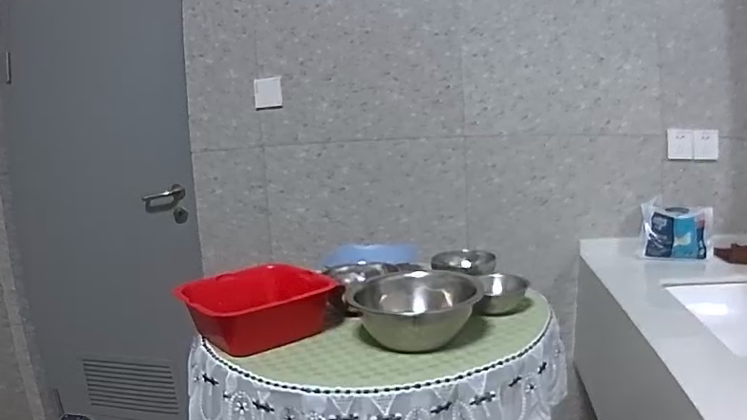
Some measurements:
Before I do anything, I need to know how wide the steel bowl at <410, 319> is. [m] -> 0.177m
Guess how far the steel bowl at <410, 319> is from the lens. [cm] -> 89.8cm
